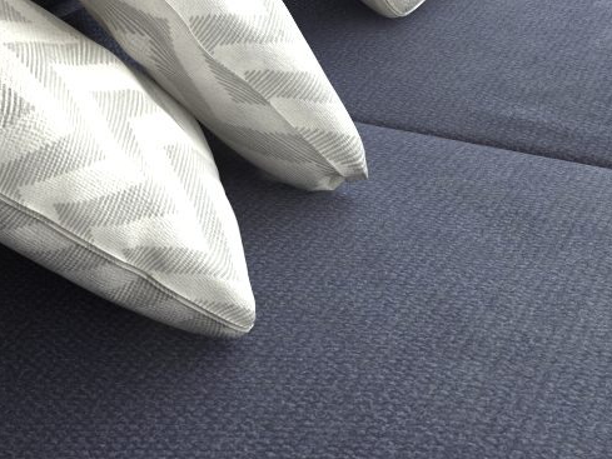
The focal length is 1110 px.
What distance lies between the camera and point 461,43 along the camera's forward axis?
59.7 inches

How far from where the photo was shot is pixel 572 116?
4.37 ft

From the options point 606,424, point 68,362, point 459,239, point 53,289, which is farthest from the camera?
point 459,239

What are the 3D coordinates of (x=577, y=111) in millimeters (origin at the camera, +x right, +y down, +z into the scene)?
(328, -142, 1339)

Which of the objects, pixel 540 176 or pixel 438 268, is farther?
pixel 540 176

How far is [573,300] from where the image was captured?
980mm

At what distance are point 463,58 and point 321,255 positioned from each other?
0.54 metres

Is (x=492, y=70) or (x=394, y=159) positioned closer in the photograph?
(x=394, y=159)

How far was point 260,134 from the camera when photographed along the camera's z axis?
3.57 feet

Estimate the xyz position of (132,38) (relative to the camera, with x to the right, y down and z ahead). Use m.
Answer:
(-0.16, -0.18, 1.01)

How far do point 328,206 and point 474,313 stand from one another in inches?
8.9

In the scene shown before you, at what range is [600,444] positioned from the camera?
82 centimetres

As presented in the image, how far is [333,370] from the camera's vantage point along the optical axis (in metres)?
0.88

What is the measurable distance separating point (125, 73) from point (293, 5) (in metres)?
0.76

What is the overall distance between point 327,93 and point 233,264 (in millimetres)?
271

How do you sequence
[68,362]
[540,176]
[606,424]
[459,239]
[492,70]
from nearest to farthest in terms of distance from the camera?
[606,424], [68,362], [459,239], [540,176], [492,70]

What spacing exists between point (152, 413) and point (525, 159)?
58 centimetres

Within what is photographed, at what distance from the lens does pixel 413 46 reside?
1517mm

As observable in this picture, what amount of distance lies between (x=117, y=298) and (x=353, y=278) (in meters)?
0.23

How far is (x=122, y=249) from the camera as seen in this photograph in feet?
2.76

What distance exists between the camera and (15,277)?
1.03 metres

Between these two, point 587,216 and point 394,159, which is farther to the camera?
point 394,159

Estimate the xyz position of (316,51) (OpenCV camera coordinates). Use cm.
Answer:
(1, -25, 153)
